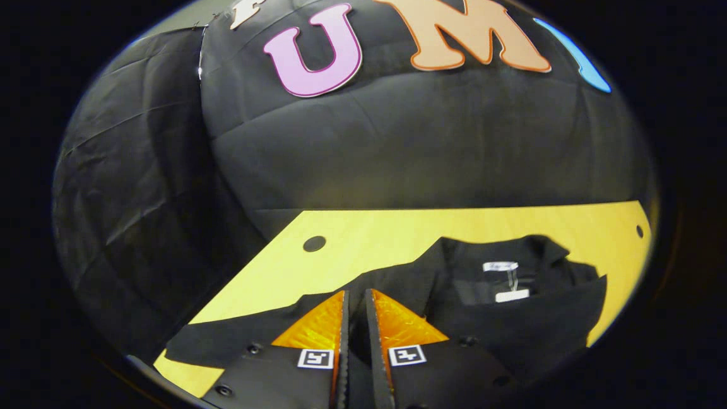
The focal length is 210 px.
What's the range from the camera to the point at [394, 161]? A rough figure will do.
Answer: Estimated at 47 cm.
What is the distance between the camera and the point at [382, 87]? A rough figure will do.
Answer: Maybe 38 cm.
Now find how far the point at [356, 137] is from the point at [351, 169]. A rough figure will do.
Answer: Best guess: 9 cm.
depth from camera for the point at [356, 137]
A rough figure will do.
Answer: About 47 cm.
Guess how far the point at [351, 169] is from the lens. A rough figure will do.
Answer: Somewhere near 52 cm.
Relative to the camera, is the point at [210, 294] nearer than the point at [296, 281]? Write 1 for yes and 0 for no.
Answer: 0
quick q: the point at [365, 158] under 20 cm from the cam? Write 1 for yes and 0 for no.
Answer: 0
